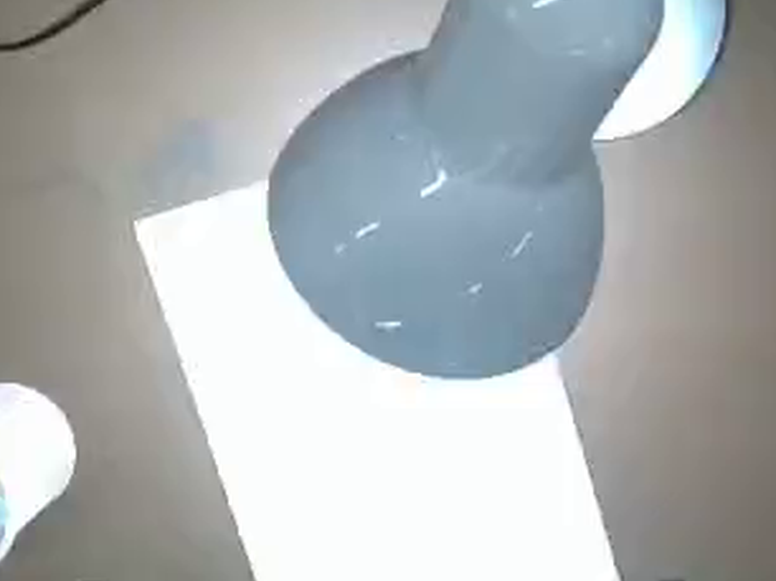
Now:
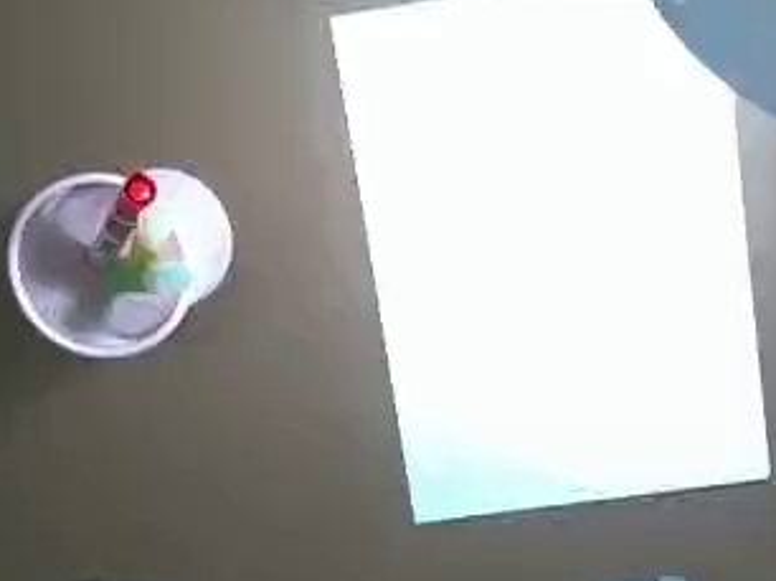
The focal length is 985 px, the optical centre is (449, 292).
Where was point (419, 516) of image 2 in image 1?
out of view
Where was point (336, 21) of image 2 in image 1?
[140, 225]
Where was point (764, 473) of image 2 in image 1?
out of view
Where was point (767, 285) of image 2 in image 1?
[588, 415]
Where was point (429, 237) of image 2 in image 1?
[261, 413]
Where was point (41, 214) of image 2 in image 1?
out of view
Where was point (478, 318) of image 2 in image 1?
[319, 483]
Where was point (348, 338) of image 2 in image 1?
[198, 519]
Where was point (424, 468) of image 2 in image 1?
out of view
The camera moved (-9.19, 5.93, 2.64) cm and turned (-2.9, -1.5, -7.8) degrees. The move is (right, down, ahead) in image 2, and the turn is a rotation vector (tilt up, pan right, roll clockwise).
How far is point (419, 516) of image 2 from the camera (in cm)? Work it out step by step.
Same point in image 1: out of view, so can't triangulate
Depth by eye ≈ 58.8 cm
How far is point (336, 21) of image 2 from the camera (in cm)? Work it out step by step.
Same point in image 1: (140, 225)
Lens distortion: small
Without the rotation = (140, 225) rotated by (2.9, 1.5, 7.8) degrees = (182, 136)
Disparity in x = 182 − 336 = -154 px
Pixels from centre = 182 − 449 = -267 px
Depth = (focal length × move right − pixels from centre × move ahead) / disparity = (985 × (-9.19) − (-267) × 2.64) / (-154) = (-9052.15 − (-704.88)) / (-154) = -8347.27 / (-154) = 54.2 cm
